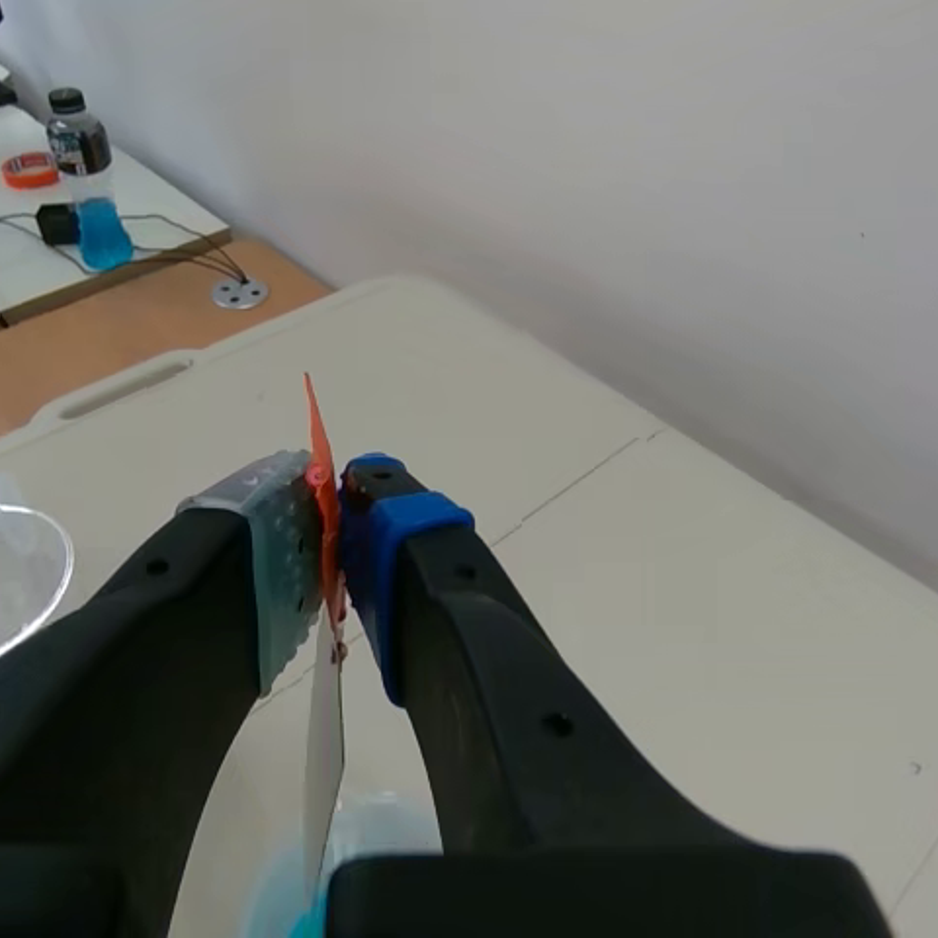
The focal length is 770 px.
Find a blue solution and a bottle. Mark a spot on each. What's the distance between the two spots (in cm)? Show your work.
Blue solution: pixel (104, 239), depth ≈ 101.5 cm
Bottle: pixel (77, 135), depth ≈ 90.3 cm
Gap across the image ≈ 9.2 cm
Depth gap = 101.5 − 90.3 = 11.2 cm
Straight-line distance = √(gap across the image² + depth gap²) = √(9.2² + 11.2²) = 14.5 cm
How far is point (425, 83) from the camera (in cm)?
73.8
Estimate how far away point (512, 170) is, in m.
0.711
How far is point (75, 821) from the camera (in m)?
0.068
